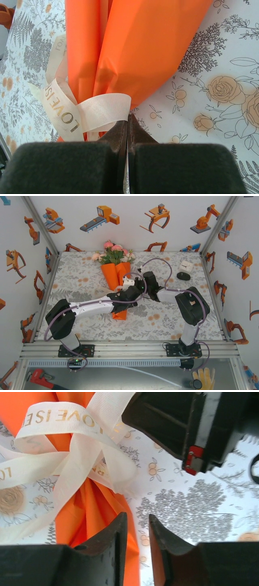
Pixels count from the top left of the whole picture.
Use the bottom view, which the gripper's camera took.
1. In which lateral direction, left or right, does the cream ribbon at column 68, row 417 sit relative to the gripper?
To bring the tool in line with the cream ribbon at column 68, row 417, nudge it left.
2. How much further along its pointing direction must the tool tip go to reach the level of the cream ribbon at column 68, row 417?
Measured along the approach axis, the fingertips are short of the cream ribbon at column 68, row 417 by 32mm.
